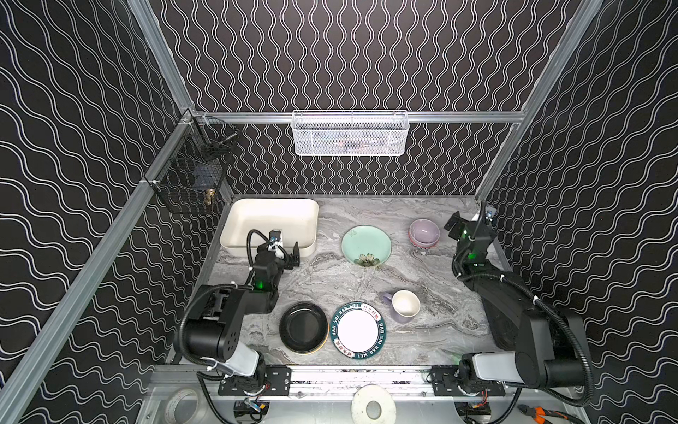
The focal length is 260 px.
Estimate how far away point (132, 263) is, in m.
0.691
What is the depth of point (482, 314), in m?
0.882
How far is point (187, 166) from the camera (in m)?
0.954
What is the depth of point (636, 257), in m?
0.579
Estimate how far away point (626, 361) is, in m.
0.602
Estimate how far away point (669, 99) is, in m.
0.525
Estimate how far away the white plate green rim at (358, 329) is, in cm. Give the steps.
Edges: (338, 349), (378, 309)
Actual span ~ 18.0 cm
Span in pixels = sqrt((378 - 338)**2 + (349 - 309)**2) = 57 px
Distance from the camera = focal length * actual span / span in pixels = 260 * 18.0 / 57 = 82.1 cm
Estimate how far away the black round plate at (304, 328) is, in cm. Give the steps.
Edges: (286, 310), (322, 346)
Actual span ~ 16.0 cm
Span in pixels = sqrt((322 - 286)**2 + (346 - 310)**2) = 51 px
Distance from the camera = focal length * actual span / span in pixels = 260 * 16.0 / 51 = 81.6 cm
